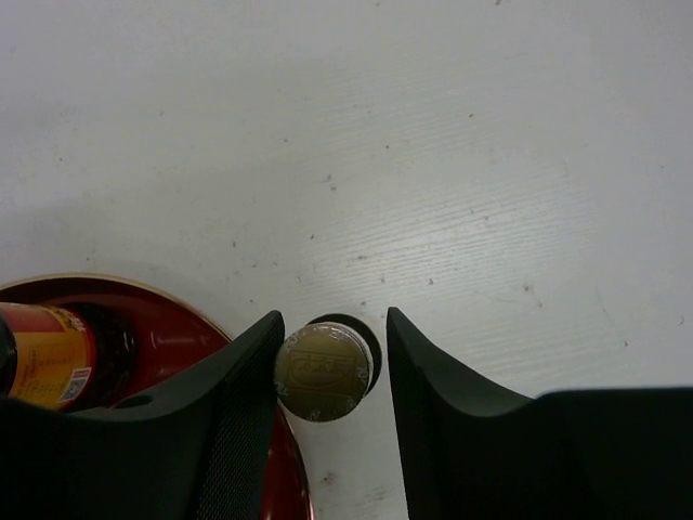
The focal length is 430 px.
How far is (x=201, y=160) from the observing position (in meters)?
0.29

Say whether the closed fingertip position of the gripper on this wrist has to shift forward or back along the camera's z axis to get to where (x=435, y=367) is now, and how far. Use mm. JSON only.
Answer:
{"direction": "back", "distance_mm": 57}

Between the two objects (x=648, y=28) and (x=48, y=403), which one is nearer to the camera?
(x=48, y=403)

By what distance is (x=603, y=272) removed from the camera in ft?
0.88

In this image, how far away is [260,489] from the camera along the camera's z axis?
4.10 inches

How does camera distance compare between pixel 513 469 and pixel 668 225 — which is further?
pixel 668 225

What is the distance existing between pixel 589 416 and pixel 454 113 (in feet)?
0.94

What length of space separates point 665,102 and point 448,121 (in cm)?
14.6

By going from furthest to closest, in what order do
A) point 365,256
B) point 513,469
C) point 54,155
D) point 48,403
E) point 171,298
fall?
point 54,155 > point 365,256 > point 171,298 > point 48,403 > point 513,469

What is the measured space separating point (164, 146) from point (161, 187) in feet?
0.10

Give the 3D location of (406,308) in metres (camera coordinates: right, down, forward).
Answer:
(0.037, 0.028, 0.272)

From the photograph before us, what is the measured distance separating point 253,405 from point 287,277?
0.599 ft

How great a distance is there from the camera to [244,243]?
285mm

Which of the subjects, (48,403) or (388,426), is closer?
(48,403)

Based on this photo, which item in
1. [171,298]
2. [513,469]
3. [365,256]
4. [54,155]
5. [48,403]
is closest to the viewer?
[513,469]

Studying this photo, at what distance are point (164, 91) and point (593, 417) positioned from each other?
34.1 cm

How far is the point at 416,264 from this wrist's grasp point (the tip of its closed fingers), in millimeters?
137

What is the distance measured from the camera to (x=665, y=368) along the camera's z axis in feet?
0.84

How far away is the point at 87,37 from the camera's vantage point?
316 mm

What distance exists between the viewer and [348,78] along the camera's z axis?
29.9cm

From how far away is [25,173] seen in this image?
0.30 meters

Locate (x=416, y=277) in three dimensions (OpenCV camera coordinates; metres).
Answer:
(0.044, 0.009, 0.275)

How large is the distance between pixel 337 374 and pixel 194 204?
0.693 feet

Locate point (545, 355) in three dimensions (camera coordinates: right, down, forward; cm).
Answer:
(12.2, 5.7, 26.2)

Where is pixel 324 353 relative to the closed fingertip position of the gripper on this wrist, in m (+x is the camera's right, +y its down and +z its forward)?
(-0.002, 0.006, -0.028)

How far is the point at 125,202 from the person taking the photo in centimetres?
29.4

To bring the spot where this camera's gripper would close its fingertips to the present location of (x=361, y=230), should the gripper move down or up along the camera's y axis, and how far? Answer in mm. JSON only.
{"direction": "up", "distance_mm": 41}
